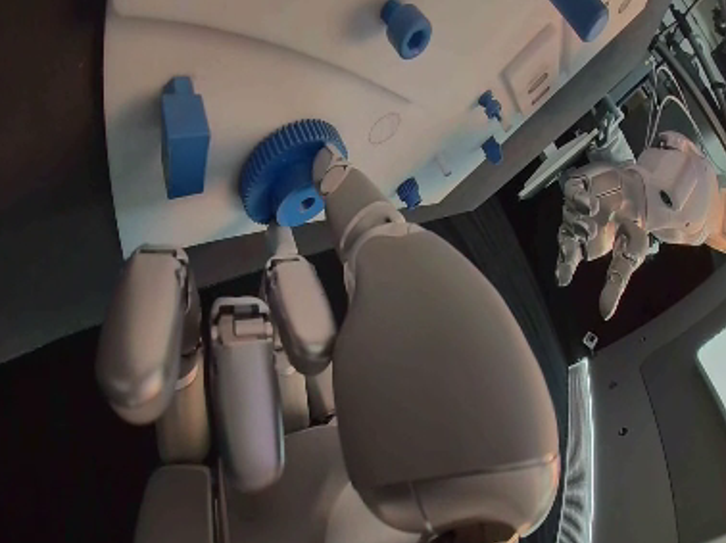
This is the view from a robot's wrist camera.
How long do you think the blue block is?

3.0 centimetres

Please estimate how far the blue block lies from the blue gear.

6.2 centimetres

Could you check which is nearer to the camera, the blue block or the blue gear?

the blue block

